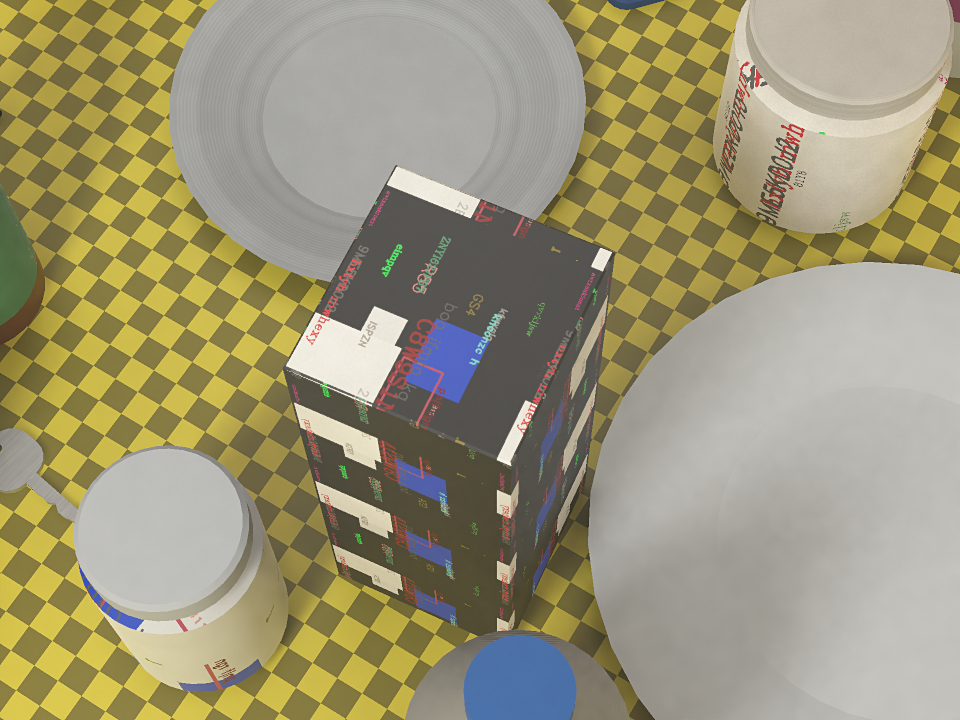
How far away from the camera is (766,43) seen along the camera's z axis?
677 millimetres

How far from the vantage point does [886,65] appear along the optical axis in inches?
26.47

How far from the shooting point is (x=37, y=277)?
740mm

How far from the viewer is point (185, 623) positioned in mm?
597

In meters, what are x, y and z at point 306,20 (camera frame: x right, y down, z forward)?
(-0.080, -0.156, 0.800)

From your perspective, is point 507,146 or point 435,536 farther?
point 507,146

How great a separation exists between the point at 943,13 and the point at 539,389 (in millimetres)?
278

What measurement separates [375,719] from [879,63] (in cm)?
32.0

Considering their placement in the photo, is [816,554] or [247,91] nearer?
[816,554]

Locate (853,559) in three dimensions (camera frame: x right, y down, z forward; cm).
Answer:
(14.9, 8.0, 69.4)

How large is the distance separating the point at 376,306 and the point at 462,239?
0.034m

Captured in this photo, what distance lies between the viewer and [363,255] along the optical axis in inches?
20.84

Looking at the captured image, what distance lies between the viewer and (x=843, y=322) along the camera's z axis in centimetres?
72.9

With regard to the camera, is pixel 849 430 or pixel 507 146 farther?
pixel 507 146

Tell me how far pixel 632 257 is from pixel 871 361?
111mm

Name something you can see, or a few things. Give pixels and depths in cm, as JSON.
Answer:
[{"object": "jar", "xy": [182, 567], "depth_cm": 58.7}, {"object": "box", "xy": [452, 399], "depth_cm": 50.9}]

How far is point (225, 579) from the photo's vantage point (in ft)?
1.926

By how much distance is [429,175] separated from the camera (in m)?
0.770
